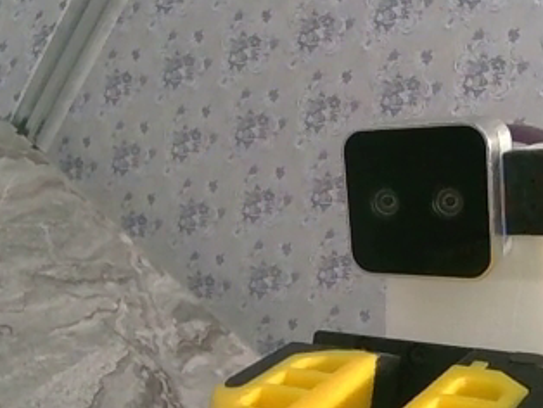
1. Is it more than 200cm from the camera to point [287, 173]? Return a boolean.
false
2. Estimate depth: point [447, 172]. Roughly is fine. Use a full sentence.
The depth of point [447, 172] is 18cm.
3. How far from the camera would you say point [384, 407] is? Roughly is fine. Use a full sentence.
Measured from the camera, point [384, 407] is 17cm away.
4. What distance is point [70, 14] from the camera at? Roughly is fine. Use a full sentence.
The camera's distance to point [70, 14] comes out to 83cm.
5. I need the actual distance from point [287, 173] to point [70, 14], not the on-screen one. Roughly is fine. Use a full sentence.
From point [287, 173] to point [70, 14] it is 33cm.
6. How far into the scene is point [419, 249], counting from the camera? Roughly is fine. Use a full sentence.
Relative to the camera, point [419, 249] sits at a depth of 18cm.
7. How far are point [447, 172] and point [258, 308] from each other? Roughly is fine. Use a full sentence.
The segment joining point [447, 172] and point [258, 308] has a length of 63cm.
